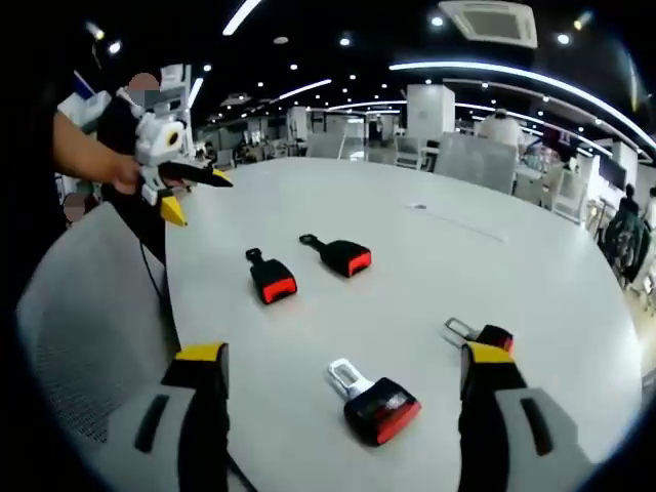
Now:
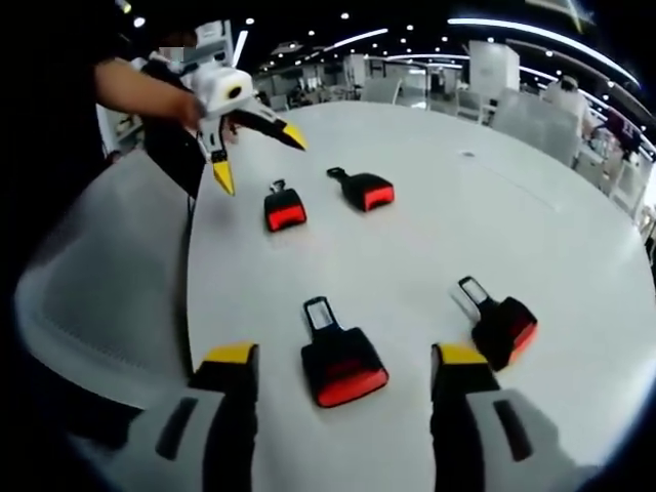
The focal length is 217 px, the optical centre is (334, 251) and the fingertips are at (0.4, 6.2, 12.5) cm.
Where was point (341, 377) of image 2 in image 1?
[386, 417]
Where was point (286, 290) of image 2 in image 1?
[301, 360]
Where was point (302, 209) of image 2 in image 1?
[293, 280]
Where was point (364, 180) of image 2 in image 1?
[342, 248]
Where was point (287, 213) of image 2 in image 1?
[279, 286]
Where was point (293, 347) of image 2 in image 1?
[334, 410]
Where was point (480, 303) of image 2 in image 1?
[466, 336]
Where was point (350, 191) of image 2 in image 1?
[328, 258]
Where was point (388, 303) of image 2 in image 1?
[394, 353]
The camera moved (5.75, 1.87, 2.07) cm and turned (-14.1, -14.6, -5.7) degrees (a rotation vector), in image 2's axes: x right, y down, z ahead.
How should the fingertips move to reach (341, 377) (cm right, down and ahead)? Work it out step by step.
Same point in image 1: (386, 417)
Lens distortion: too large to triangulate
Depth by eye: about 11.6 cm
Right of the camera: about 0.4 cm
Down from the camera: about 7.7 cm
From the fingertips = (right, down, depth) - fingertips = (0.4, 7.7, 11.6) - (0.4, 6.2, 12.5) = (0.0, 1.5, -0.9) cm
If I closed now, would that point be between the fingertips? maybe
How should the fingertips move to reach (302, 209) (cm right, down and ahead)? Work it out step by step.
Same point in image 1: (293, 280)
Lens distortion: small
Corrected for the turn = (293, 280) rotated by (14.1, 14.6, 5.7) degrees = (349, 225)
Parallax in x = 349 - 302 = 47 px
Pixels from centre = 349 - 334 = 15 px
Depth = (focal length * move right - pixels from centre * move ahead) / parallax = (217 * 5.75 - 15 * 2.07) / 47 = (1247.75 - 31.05) / 47 = 1216.7 / 47 = 25.9 cm
Right of the camera = (x - centre x) * depth / focal length = (302 - 334) * 25.9 / 217 = -3.8 cm
Down from the camera = (y - centre y) * depth / focal length = (209 - 251) * 25.9 / 217 = -5.0 cm
From the fingertips = (right, down, depth) - fingertips = (-3.8, -5.0, 25.9) - (0.4, 6.2, 12.5) = (-4.2, -11.2, 13.4) cm
If I closed now, would that point be between the fingertips? no
